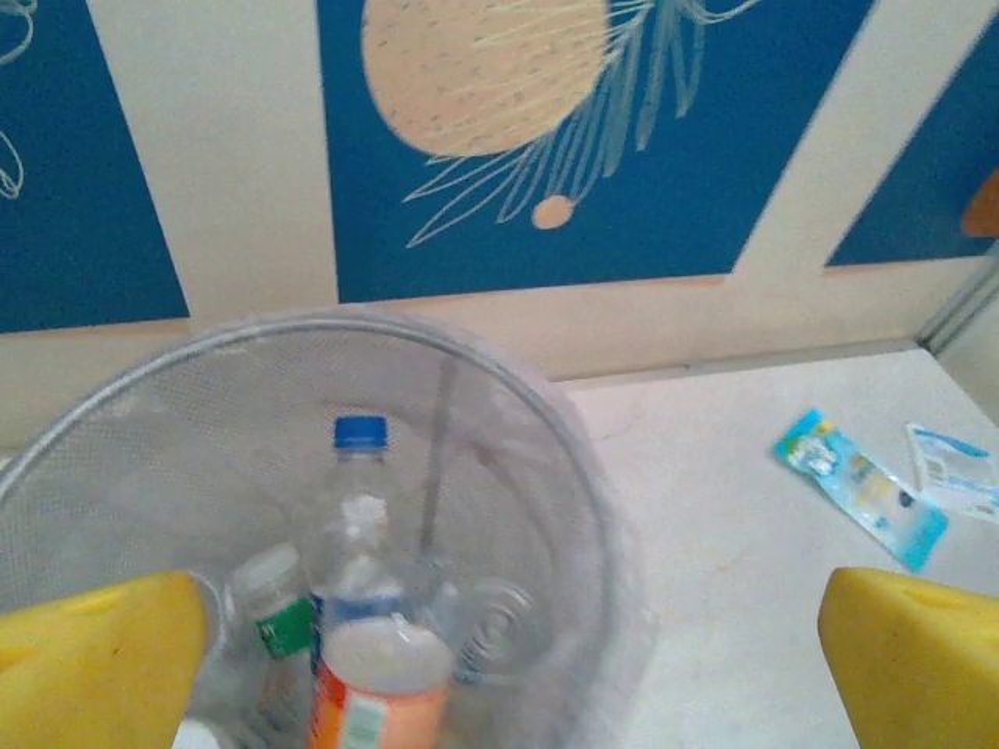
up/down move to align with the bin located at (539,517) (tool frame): 5.3 in down
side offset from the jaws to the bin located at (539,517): 0.7 in to the right
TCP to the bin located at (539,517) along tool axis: 7.3 in
